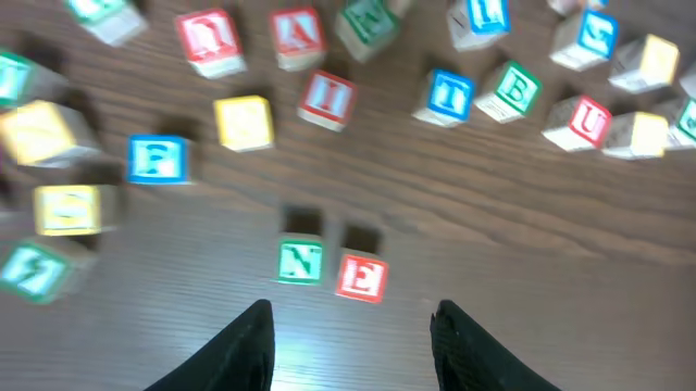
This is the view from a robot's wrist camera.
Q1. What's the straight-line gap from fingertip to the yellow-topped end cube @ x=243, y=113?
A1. 173 mm

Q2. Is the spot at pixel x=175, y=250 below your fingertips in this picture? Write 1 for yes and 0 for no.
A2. 0

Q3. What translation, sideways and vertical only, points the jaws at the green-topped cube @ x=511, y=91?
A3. Right 119 mm / up 27 mm

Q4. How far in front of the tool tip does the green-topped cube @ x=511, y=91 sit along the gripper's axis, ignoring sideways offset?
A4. 197 mm

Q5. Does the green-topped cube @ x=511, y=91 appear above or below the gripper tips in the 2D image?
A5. Above

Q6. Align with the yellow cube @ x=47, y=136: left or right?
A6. Left

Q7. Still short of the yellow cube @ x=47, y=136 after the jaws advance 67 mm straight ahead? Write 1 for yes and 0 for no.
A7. 1

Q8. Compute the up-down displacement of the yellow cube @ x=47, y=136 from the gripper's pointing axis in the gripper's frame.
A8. Up 12 mm

